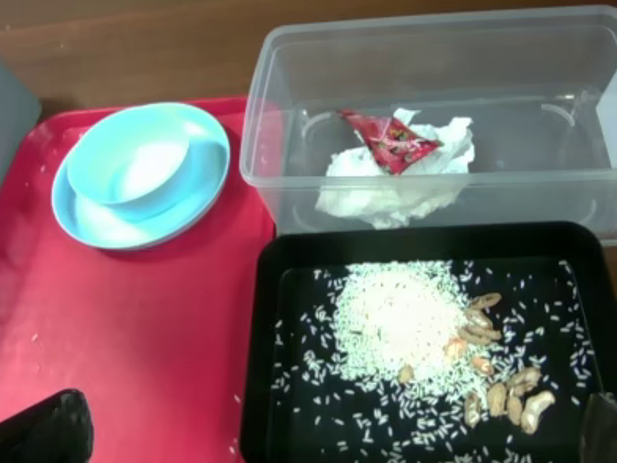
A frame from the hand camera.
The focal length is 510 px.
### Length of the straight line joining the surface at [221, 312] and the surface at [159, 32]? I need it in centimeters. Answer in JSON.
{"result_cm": 41.9}

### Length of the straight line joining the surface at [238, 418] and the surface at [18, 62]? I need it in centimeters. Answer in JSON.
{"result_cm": 57.5}

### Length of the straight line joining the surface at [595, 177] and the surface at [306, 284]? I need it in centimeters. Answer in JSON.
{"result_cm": 23.9}

